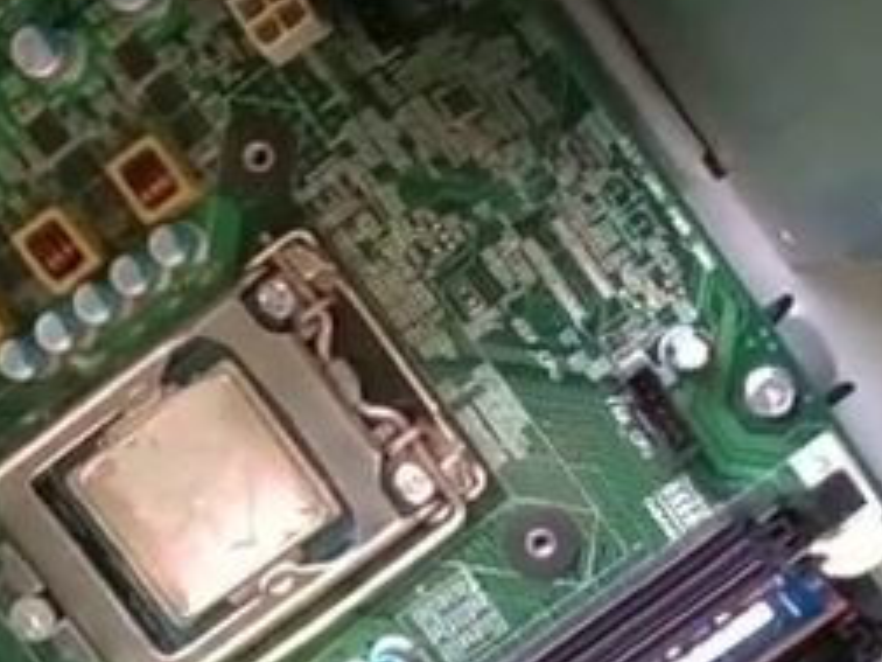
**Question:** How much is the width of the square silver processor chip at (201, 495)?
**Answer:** About 3.3 centimetres.

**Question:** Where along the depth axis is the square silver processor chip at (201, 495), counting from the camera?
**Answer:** About 21.5 centimetres.

